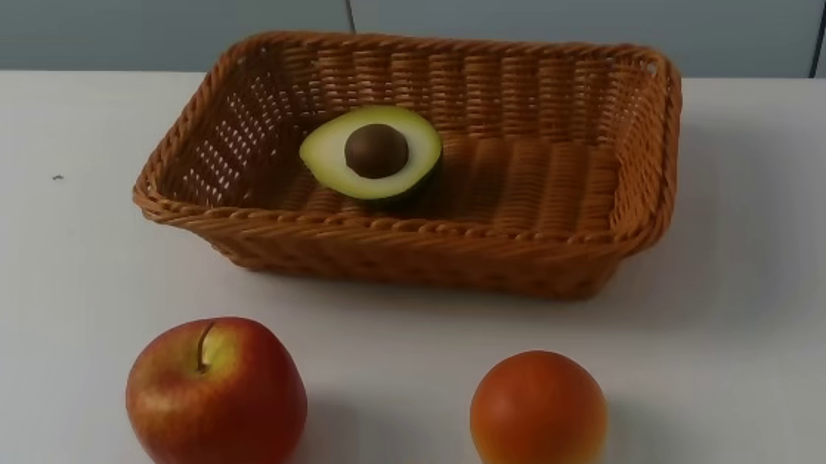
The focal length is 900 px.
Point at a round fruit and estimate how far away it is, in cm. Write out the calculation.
Location: (540, 420)
Edges: (470, 421), (608, 421)
Apparent size = 608 − 470 = 138 px
True size ≈ 6.4 cm
Distance = focal length × true size / apparent size = 900 × 6.4 / 138 = 41.7 cm
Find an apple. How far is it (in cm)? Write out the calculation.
Location: (216, 402)
Edges: (141, 444), (295, 367)
Apparent size = √((295 − 141)² + (444 − 367)²) = 172 px
True size ≈ 7.6 cm
Distance = focal length × true size / apparent size = 900 × 7.6 / 172 = 39.8 cm
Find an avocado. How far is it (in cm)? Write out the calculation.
Location: (373, 152)
Edges: (320, 181), (432, 125)
Apparent size = √((432 − 320)² + (181 − 125)²) = 125 px
True size ≈ 8.2 cm
Distance = focal length × true size / apparent size = 900 × 8.2 / 125 = 59.0 cm
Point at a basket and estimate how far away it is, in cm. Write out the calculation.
Location: (636, 173)
Edges: (160, 142), (676, 178)
Apparent size = √((676 − 160)² + (178 − 142)²) = 517 px
True size ≈ 30.1 cm
Distance = focal length × true size / apparent size = 900 × 30.1 / 517 = 52.4 cm
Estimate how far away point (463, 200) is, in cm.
57.8
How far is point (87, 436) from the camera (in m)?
0.472
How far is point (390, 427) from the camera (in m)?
0.465
